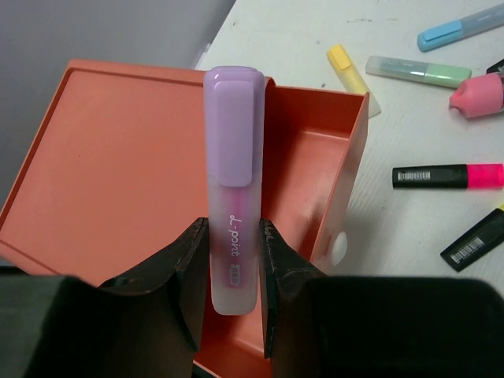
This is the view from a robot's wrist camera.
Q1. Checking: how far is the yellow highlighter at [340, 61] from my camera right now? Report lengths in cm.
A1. 41.3 cm.

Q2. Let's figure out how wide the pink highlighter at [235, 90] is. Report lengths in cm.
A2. 2.2 cm.

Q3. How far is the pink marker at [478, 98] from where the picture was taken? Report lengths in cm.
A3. 32.2 cm.

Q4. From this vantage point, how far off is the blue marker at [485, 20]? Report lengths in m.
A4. 0.366 m.

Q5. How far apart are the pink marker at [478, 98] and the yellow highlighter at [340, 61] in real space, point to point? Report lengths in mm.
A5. 168 mm.

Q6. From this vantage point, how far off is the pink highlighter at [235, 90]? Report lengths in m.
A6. 0.113 m.

